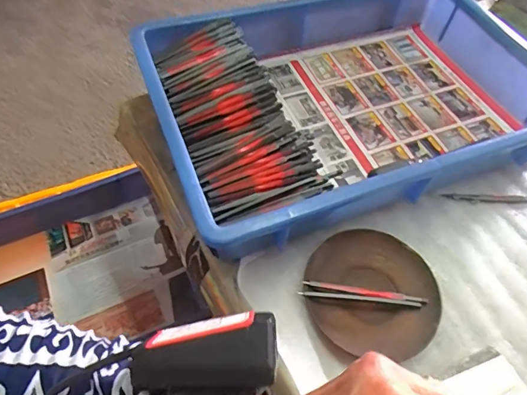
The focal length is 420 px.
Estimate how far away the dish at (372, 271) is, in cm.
36.4
